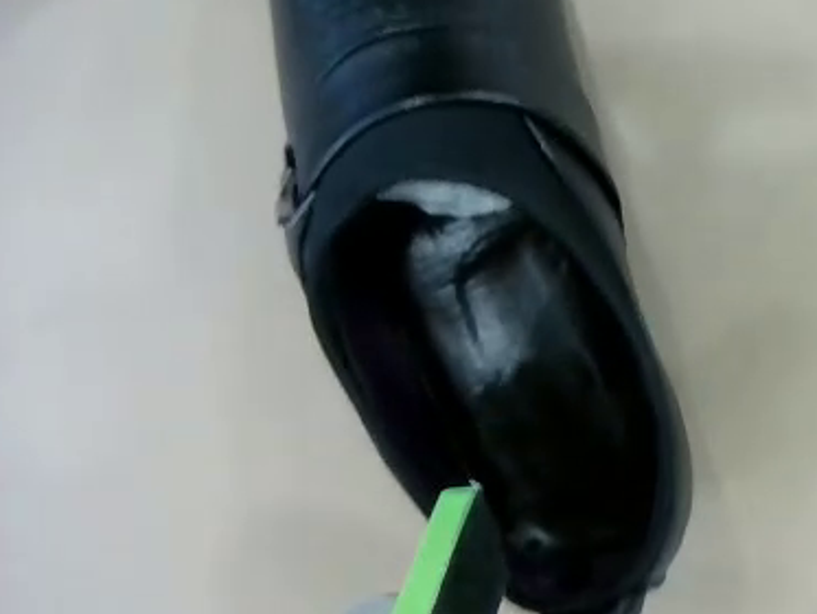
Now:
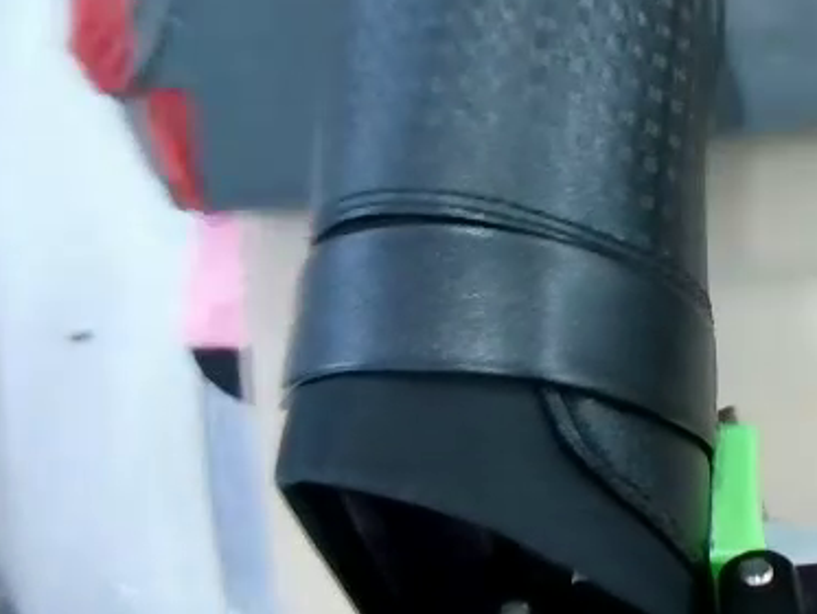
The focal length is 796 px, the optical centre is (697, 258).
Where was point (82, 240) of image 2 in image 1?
out of view
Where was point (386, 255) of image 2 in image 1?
moved
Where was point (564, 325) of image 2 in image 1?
moved
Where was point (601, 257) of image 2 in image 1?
moved
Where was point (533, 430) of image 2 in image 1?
on the gripper
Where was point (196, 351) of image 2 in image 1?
out of view
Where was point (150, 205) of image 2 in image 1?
out of view
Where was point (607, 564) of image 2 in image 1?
on the gripper
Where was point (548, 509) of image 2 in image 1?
on the gripper
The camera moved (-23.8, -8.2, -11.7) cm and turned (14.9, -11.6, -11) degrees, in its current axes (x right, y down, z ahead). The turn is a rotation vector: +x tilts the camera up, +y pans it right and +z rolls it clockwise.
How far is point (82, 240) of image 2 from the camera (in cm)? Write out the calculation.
Same point in image 1: out of view, so can't triangulate
Depth ≈ 149.8 cm
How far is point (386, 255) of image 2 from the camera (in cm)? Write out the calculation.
Same point in image 1: it moved, so can't triangulate
Depth ≈ 10.6 cm
